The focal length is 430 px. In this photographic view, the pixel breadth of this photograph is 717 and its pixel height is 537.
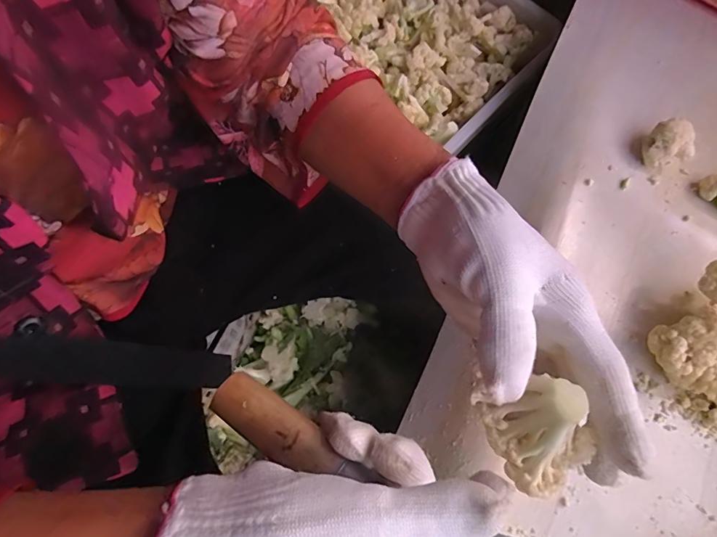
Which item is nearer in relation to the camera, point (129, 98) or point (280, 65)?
point (129, 98)

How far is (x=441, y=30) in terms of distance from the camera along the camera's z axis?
63.9 cm

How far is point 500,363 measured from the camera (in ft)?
0.64

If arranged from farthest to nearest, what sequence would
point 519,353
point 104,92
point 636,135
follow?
point 636,135 > point 104,92 > point 519,353

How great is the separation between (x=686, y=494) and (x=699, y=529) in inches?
1.13

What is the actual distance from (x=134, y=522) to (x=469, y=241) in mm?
197

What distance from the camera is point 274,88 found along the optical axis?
306mm

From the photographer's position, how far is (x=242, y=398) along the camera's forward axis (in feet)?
0.74

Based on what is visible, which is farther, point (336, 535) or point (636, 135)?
point (636, 135)

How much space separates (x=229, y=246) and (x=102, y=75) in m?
0.18

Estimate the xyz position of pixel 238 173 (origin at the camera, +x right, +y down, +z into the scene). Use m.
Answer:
(-0.102, -0.082, 0.374)

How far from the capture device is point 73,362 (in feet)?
1.05

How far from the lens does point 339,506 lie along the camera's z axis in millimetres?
176

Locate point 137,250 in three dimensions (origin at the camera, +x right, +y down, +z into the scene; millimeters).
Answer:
(-168, -14, 340)

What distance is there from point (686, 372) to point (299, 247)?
0.38 meters

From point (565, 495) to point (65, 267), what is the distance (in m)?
0.44

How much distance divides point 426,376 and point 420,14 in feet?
1.74

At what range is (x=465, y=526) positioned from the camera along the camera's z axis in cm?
17.5

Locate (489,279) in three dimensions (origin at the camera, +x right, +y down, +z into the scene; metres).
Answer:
(0.063, 0.005, 0.203)

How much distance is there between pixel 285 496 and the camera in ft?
0.59

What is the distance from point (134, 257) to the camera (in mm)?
342

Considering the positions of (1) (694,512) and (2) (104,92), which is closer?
(2) (104,92)

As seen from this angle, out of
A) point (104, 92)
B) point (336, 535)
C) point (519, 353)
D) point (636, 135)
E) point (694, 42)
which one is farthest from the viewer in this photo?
point (694, 42)
